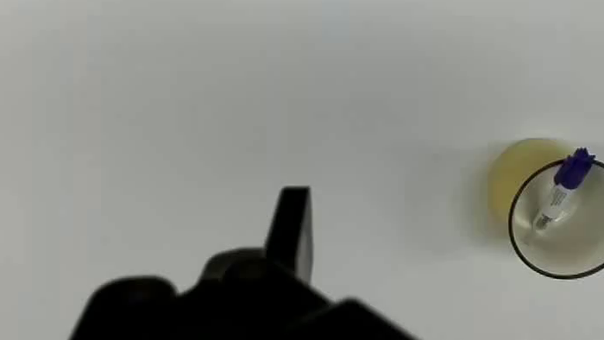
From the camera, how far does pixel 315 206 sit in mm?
555

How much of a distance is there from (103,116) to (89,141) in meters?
0.026

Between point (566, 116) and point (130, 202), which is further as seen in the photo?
point (130, 202)

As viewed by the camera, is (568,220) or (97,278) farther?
(97,278)

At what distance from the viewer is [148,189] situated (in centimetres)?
55.8

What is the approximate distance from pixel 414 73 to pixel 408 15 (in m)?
0.048

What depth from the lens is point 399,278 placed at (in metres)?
0.572

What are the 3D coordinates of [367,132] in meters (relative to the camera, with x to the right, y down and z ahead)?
(0.056, -0.032, 0.533)

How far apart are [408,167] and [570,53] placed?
0.166m

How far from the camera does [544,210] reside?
0.506m

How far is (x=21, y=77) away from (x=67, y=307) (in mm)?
208

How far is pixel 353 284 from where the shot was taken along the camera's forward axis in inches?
22.67

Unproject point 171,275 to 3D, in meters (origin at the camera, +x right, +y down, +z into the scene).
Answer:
(-0.114, 0.093, 0.582)

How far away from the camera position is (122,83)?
531mm

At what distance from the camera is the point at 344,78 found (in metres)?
0.520

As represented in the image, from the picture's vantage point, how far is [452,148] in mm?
534
